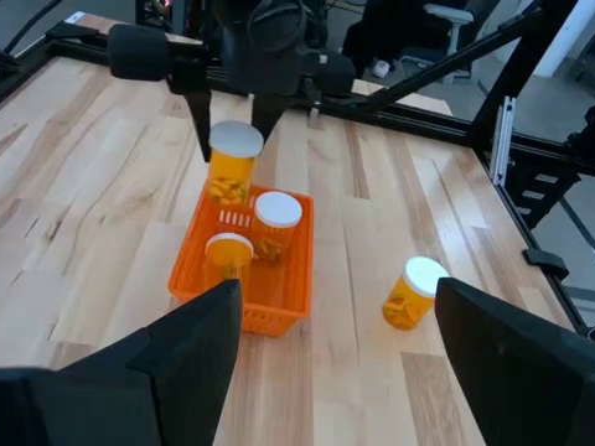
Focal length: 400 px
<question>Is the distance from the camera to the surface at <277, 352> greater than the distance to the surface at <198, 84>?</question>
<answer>Yes</answer>
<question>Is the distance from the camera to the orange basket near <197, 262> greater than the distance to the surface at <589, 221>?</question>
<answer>No</answer>
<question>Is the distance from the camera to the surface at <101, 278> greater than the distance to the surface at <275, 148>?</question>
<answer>No</answer>
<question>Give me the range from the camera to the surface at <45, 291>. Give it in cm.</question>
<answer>34.2</answer>
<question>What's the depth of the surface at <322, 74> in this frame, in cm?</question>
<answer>32.2</answer>
